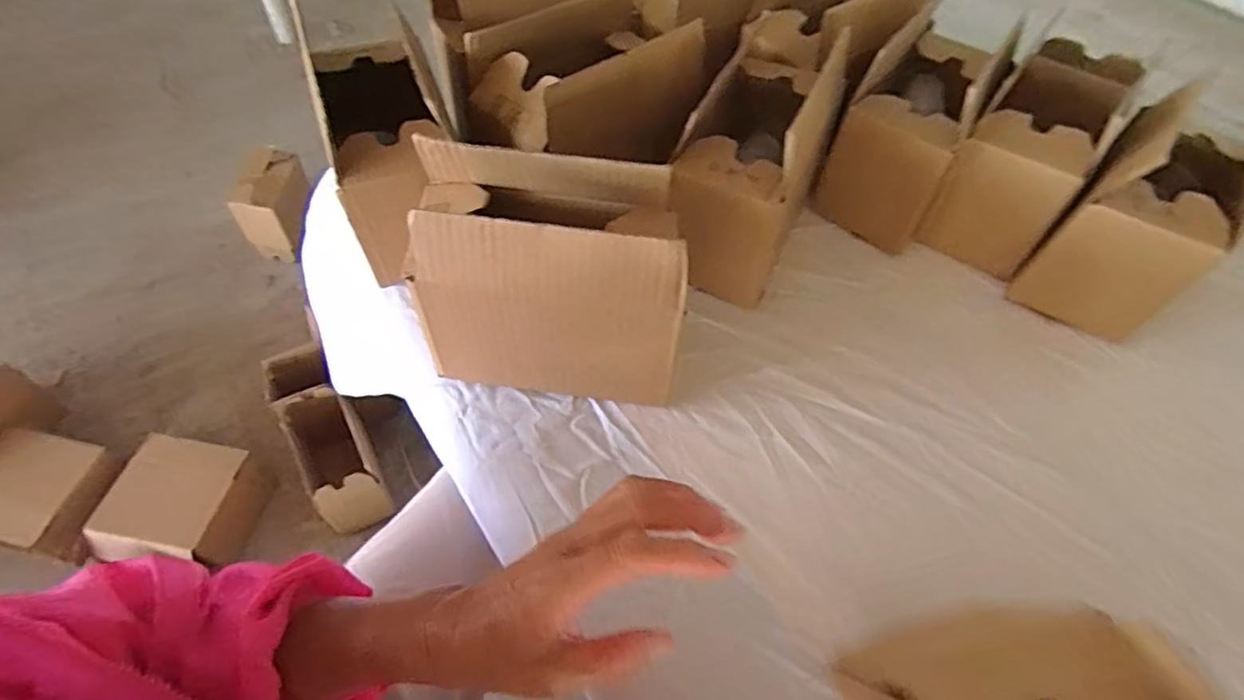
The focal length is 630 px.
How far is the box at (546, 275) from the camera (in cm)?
43.9
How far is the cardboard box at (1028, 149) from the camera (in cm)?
55.3
